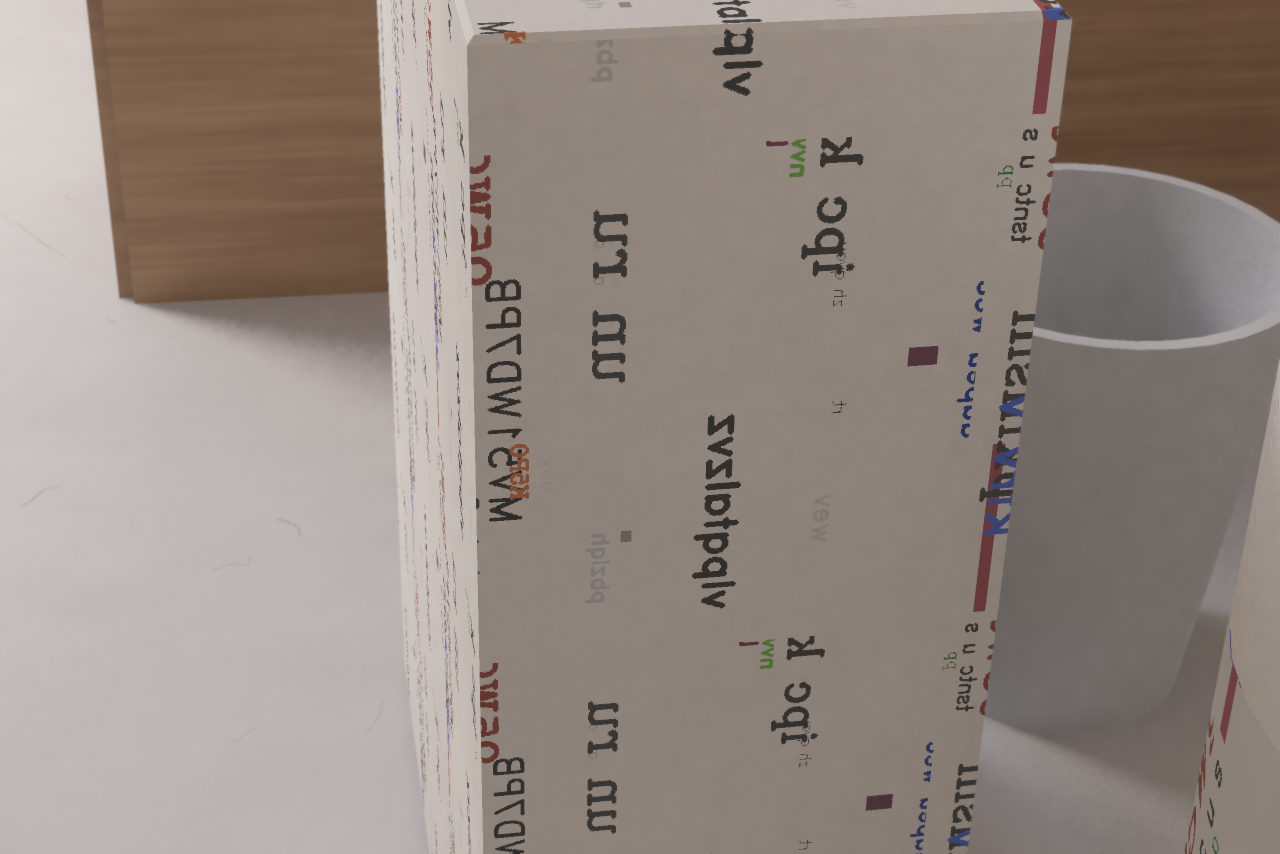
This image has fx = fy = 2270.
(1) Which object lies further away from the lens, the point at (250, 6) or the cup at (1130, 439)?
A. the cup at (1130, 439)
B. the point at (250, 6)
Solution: B
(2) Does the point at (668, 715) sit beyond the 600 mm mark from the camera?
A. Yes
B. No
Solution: B
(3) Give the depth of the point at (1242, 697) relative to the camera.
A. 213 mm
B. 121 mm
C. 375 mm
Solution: A
